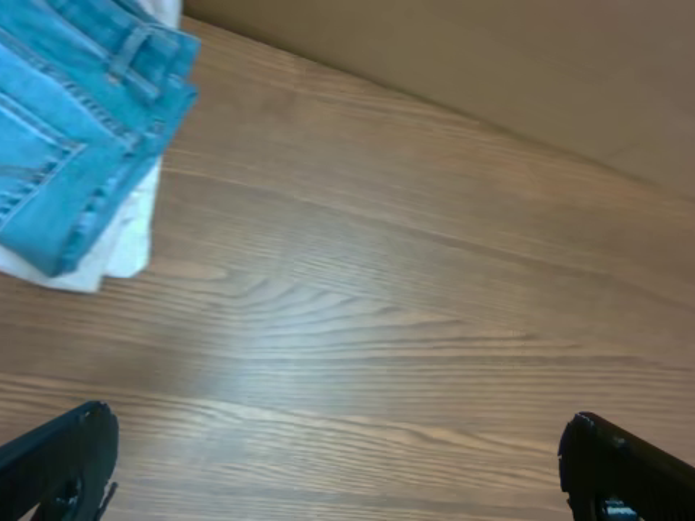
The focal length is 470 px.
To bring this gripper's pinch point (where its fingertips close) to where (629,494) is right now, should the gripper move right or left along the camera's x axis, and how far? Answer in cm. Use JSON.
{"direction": "right", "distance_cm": 4.8}

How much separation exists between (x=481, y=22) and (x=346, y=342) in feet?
1.104

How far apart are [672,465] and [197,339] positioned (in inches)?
16.38

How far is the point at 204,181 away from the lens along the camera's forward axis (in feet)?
1.532

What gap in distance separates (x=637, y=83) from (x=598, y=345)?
12.42 inches

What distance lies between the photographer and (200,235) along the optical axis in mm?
456

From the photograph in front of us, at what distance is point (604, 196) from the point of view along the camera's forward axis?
65.2 centimetres

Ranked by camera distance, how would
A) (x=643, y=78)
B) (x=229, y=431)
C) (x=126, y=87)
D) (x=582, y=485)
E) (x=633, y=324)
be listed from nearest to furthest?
1. (x=582, y=485)
2. (x=126, y=87)
3. (x=229, y=431)
4. (x=643, y=78)
5. (x=633, y=324)

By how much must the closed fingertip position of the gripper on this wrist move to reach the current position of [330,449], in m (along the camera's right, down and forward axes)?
(-0.015, 0.152, 0.366)

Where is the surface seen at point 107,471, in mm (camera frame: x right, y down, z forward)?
(-47, 41, 91)

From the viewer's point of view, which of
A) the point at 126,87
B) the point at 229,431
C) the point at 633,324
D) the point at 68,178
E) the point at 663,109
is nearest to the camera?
the point at 68,178

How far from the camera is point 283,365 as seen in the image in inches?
18.12

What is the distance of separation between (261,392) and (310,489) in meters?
0.104

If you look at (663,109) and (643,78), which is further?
(663,109)

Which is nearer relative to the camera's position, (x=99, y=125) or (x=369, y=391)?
(x=99, y=125)

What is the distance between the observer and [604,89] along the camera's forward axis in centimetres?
50.1

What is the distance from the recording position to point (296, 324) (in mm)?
472

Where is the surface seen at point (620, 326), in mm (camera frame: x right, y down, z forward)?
(361, 87, 620)

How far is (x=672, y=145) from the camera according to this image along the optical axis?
22.94 inches

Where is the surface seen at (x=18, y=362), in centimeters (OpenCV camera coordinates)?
(-27.5, 8.5, 38.5)

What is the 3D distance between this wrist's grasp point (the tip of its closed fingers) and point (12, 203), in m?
0.328

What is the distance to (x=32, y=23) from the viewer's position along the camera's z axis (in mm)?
346

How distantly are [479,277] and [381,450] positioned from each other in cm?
22.7

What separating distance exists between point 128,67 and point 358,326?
31.3cm

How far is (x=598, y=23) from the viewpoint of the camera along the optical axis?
16.47 inches

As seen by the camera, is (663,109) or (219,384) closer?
(219,384)

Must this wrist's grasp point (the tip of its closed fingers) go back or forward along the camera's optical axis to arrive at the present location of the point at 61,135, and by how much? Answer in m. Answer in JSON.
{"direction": "forward", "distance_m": 0.246}
